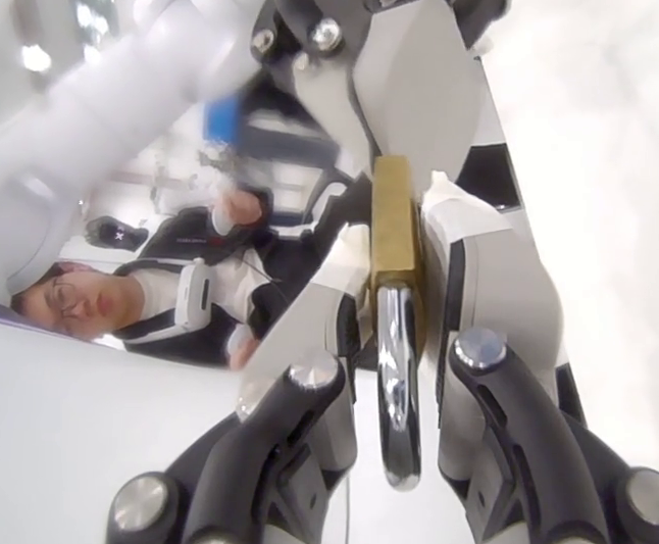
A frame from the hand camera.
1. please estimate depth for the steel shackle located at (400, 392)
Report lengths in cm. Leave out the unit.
9.3
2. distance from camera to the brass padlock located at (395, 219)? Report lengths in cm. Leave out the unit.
10.6
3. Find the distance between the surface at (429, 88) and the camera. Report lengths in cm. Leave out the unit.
12.6
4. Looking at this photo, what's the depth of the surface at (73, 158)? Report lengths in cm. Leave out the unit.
47.3
